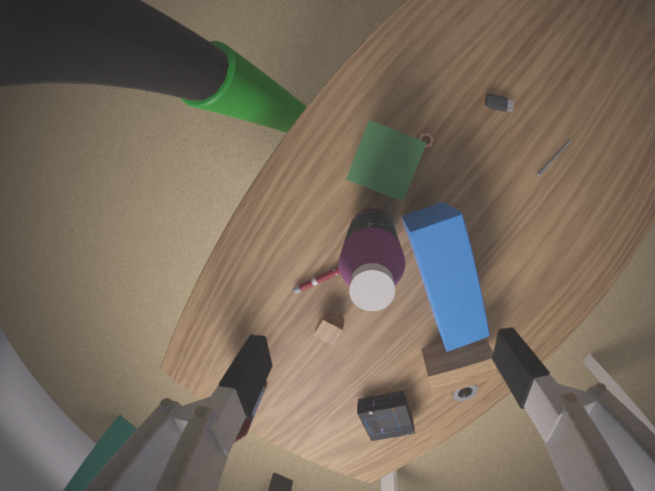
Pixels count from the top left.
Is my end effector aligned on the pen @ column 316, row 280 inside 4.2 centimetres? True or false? False.
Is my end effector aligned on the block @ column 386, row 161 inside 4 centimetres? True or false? False.
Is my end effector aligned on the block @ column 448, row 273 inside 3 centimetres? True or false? False.
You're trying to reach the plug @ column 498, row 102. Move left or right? right
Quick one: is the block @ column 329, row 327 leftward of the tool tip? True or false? True.
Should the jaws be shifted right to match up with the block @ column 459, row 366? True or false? True.
